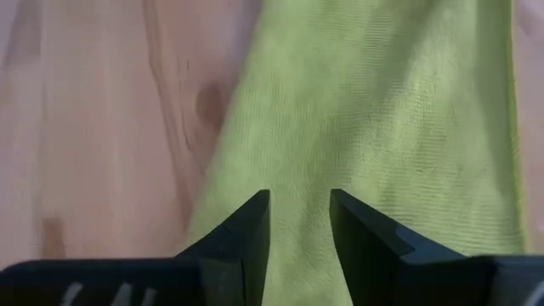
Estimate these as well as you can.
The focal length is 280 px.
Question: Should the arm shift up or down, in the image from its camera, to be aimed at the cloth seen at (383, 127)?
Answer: Up

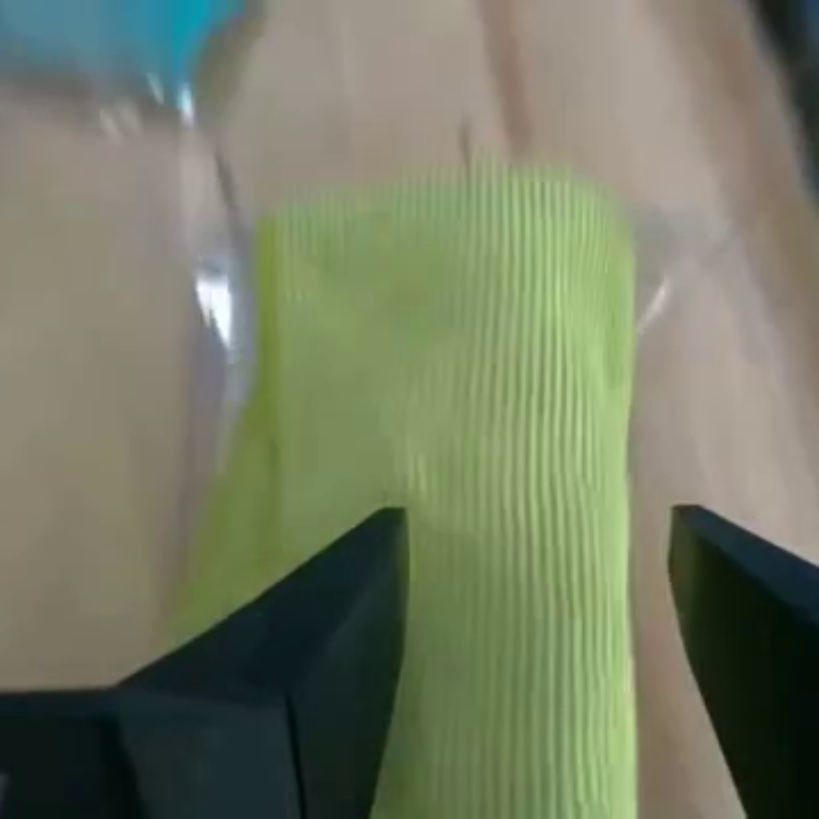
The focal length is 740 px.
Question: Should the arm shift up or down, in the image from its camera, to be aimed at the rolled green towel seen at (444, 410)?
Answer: Up

